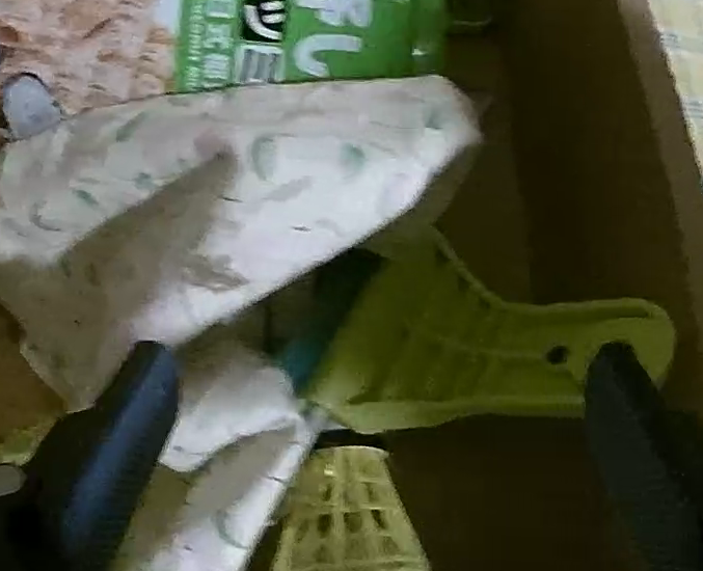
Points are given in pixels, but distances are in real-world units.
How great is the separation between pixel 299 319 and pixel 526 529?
0.341 feet

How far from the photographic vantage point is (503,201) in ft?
0.781

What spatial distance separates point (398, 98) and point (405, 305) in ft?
0.253

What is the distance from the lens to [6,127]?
0.497 ft

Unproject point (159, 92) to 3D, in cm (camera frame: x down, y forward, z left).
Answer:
(-4.7, 14.7, 4.8)

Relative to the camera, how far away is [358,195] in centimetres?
12.6

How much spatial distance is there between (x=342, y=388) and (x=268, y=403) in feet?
0.088

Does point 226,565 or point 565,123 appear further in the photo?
point 565,123

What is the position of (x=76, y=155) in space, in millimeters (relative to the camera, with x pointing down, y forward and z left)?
(-30, 143, 68)

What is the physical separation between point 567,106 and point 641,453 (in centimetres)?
15.2

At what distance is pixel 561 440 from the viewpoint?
0.202 m

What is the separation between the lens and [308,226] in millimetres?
127

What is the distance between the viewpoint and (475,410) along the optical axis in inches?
6.91

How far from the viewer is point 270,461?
6.27 inches

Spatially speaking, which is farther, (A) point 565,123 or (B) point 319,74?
(A) point 565,123

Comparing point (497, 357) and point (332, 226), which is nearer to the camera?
point (332, 226)

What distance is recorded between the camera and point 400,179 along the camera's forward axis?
12.8 cm
